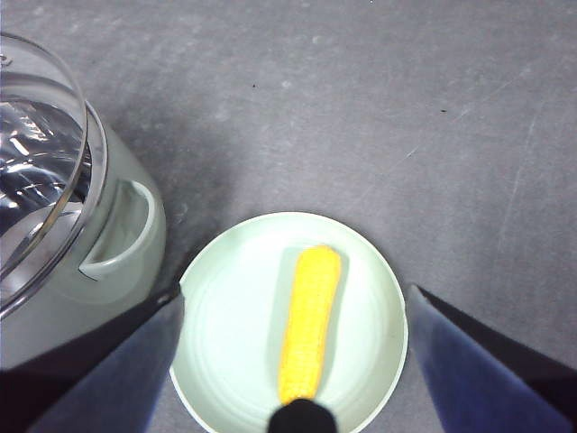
### Which do the jaws come closer to, the plate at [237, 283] or the corn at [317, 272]?
The corn.

### Is the lid at [42, 107] to the gripper's left or to its right?
Left.

### camera image wise should i go up or down to be aiming at the lid at [42, 107]
Up.

### Distance the end effector must still advance to draw even with the lid at [42, 107] (inches)?
Around 9.7 in.

